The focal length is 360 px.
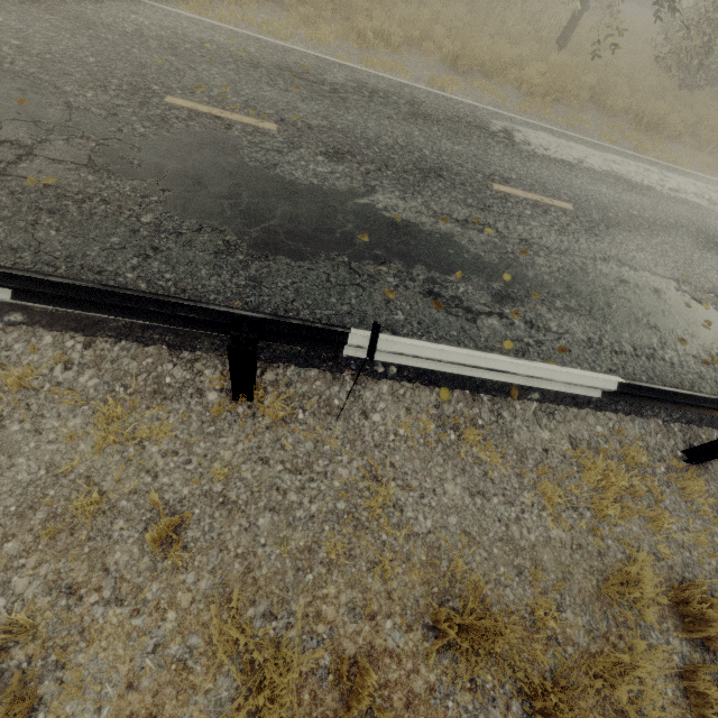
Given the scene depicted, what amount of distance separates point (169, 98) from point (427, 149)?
3.98 m

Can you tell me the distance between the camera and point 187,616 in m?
2.39

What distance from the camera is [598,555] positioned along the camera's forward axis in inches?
130

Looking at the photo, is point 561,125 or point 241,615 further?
point 561,125

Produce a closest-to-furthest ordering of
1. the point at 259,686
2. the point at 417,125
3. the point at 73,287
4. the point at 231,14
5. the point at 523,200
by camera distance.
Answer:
1. the point at 259,686
2. the point at 73,287
3. the point at 523,200
4. the point at 417,125
5. the point at 231,14

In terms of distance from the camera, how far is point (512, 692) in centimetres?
259

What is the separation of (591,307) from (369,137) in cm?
429

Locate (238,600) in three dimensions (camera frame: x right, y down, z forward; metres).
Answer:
(-0.84, 1.68, 2.50)

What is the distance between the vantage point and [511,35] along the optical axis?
12.4 metres

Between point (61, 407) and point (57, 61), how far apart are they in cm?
517

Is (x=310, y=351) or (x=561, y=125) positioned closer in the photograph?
(x=310, y=351)

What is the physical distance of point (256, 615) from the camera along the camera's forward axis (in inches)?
97.5

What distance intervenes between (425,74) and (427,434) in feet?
30.8

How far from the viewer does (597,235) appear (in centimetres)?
595

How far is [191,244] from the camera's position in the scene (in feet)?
12.5

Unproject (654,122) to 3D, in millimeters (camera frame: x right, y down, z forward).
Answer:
(8672, -6928, 10531)

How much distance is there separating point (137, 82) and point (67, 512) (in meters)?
5.70

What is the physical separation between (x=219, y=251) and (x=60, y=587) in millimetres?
3074

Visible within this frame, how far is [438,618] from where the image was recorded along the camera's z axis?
260 cm

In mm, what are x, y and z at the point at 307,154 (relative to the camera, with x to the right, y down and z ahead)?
(-733, -2938, 5152)

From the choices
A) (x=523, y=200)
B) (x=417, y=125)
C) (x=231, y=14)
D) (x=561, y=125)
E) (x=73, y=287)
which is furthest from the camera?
(x=561, y=125)

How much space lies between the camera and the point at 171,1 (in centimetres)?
749

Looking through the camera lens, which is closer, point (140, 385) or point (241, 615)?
point (241, 615)
